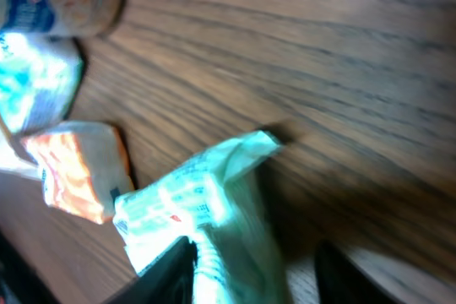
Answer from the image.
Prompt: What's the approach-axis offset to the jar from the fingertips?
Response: 2.0 inches in the pointing direction.

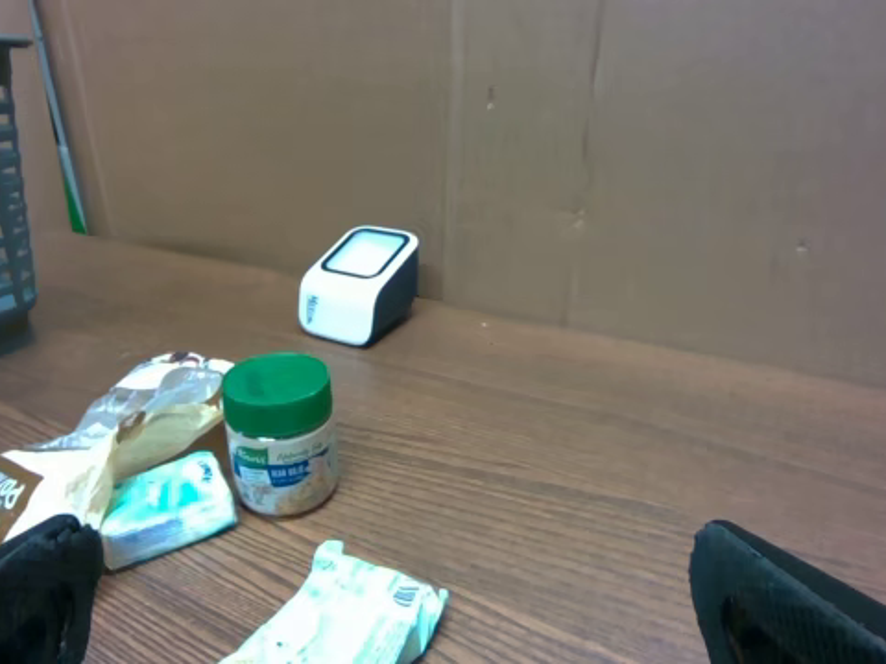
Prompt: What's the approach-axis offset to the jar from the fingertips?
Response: 8.8 inches in the pointing direction.

